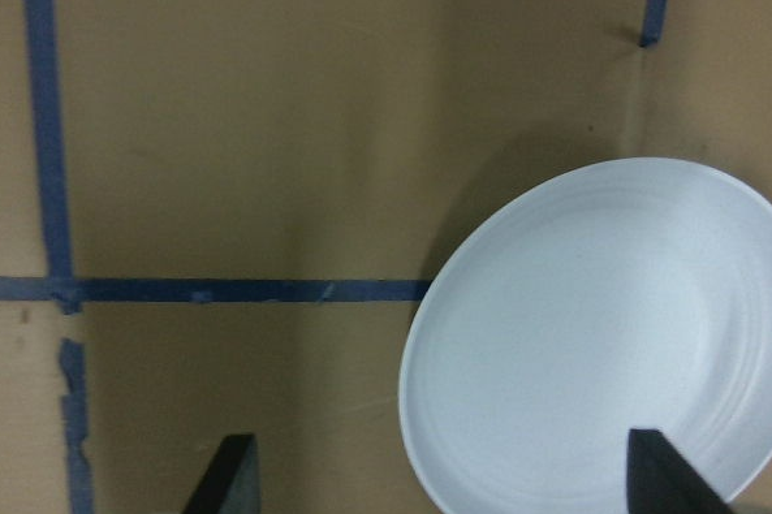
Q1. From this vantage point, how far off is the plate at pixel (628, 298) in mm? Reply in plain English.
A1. The distance from the camera to the plate is 290 mm.

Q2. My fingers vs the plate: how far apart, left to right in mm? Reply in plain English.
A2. Compared with the fingertips, the plate sits off to the side by 101 mm right.

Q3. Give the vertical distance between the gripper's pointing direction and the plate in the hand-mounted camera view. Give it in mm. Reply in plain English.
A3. From the hand camera's perspective, the plate is offset from the gripper centerline by 10 mm up.

